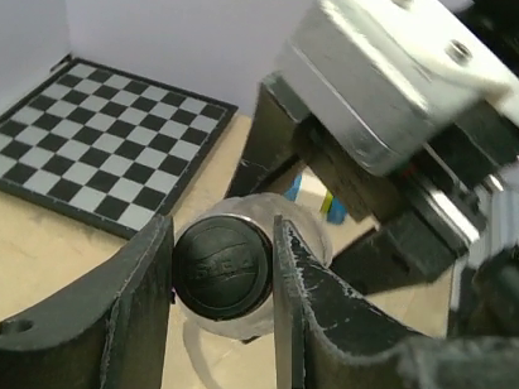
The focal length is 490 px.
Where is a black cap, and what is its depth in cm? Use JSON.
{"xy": [222, 253], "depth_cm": 14.0}
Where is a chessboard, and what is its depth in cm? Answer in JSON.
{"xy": [105, 145], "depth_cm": 72.2}
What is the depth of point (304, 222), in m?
0.180
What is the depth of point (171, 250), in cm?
14.0
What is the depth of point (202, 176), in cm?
72.2
